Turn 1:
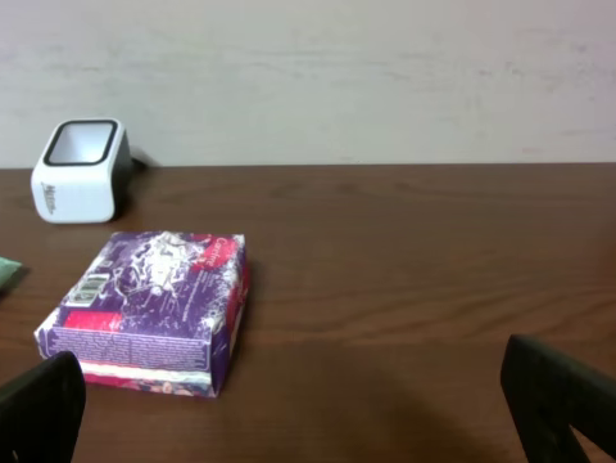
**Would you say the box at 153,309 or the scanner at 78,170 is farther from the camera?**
I'd go with the scanner.

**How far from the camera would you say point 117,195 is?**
It's 0.464 meters away.

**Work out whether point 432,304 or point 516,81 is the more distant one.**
Point 516,81 is farther.

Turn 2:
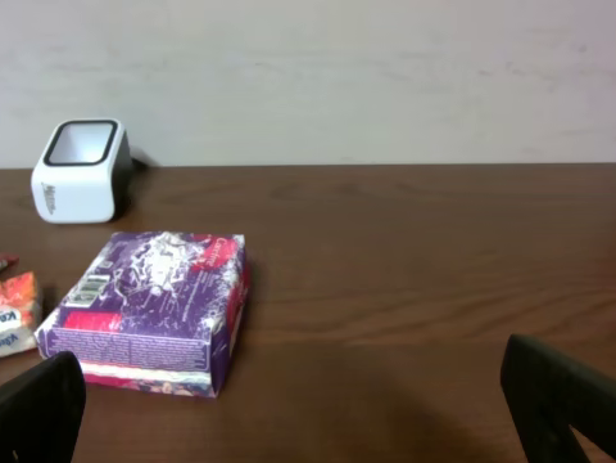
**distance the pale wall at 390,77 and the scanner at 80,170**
About 0.395 meters.

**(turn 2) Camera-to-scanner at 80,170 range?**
Its depth is about 0.431 meters.

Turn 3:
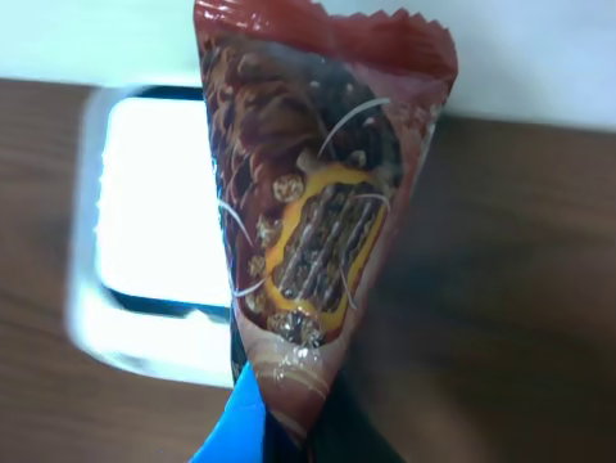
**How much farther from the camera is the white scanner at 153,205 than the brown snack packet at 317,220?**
It's 0.062 meters deeper.

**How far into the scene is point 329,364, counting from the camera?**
That's 0.077 meters.

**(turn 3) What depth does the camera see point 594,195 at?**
Approximately 0.233 meters.

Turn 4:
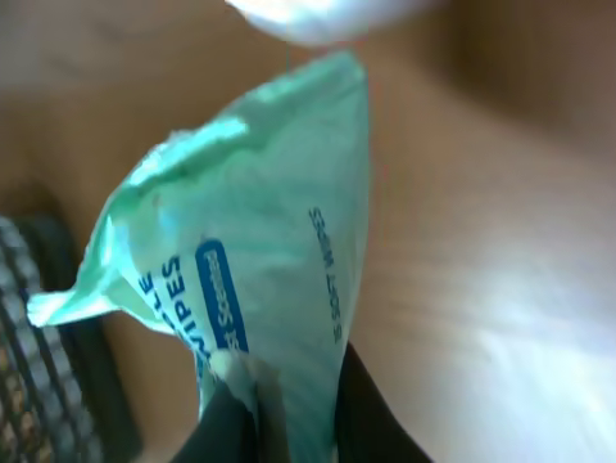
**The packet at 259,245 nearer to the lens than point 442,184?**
yes

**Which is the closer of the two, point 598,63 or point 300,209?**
Point 300,209 is closer.

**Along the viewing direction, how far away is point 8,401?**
The depth is 0.360 meters.

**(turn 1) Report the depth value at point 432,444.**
Maybe 0.253 meters.

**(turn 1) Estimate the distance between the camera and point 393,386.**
Depth: 0.287 meters.

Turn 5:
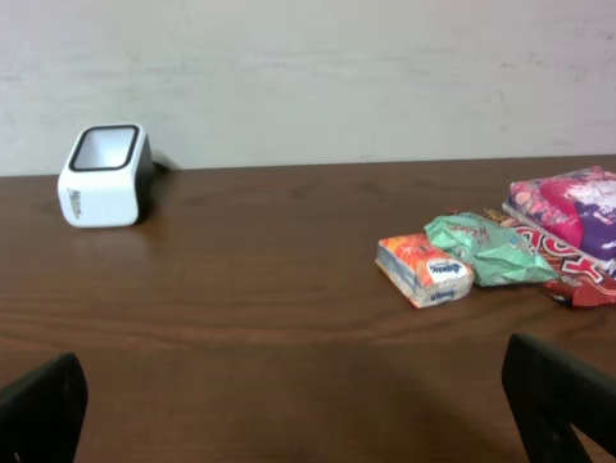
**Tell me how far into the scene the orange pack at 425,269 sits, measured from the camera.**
0.348 meters or so.

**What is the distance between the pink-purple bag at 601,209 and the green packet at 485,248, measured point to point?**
About 0.111 meters, straight-line.

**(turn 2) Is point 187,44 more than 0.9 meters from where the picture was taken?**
no

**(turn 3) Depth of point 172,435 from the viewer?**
Around 0.191 meters.

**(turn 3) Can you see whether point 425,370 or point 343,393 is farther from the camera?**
point 425,370

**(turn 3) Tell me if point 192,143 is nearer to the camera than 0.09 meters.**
no

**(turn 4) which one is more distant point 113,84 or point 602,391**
point 113,84

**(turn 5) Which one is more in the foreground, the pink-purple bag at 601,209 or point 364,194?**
The pink-purple bag at 601,209 is nearer the lens.

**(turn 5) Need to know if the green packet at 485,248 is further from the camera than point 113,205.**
no

